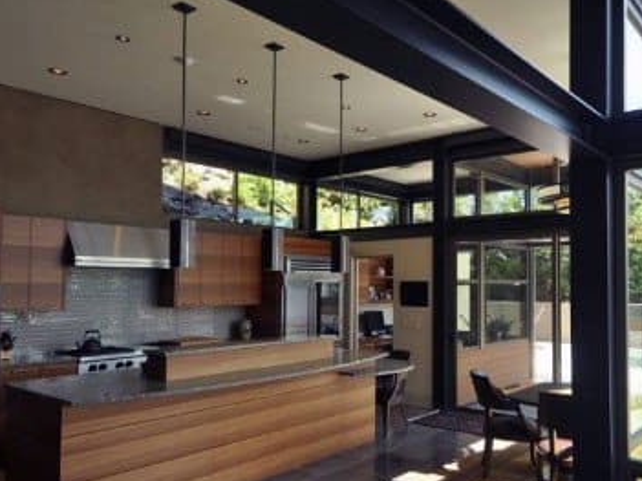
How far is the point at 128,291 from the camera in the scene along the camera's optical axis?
23.0 feet

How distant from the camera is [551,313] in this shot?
6873 millimetres

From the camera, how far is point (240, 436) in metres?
4.80

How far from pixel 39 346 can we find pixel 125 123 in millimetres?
2596

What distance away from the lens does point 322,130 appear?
743 cm

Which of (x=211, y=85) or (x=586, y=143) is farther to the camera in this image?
(x=211, y=85)

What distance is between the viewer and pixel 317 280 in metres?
7.29

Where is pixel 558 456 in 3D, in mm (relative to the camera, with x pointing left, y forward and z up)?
(-1747, 4049, -1589)

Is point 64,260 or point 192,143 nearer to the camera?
point 64,260

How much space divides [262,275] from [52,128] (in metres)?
2.94

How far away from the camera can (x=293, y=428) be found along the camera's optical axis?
521 cm

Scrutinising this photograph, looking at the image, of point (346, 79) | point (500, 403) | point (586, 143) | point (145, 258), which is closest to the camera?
point (586, 143)

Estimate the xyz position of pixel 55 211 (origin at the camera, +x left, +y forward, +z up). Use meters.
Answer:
(2.68, 6.48, 0.28)

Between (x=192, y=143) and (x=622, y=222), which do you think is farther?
(x=192, y=143)

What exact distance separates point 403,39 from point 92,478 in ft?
11.5

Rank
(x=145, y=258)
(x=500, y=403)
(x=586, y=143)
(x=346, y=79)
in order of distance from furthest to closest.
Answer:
1. (x=145, y=258)
2. (x=346, y=79)
3. (x=500, y=403)
4. (x=586, y=143)

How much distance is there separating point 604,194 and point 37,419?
3744 mm

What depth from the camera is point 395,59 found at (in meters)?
1.77

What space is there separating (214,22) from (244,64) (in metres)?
0.82

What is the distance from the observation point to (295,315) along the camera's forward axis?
799 cm

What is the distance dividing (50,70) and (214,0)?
2.30m

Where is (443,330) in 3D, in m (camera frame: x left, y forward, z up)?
(-1.60, 7.42, -1.17)

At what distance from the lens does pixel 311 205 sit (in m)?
9.16
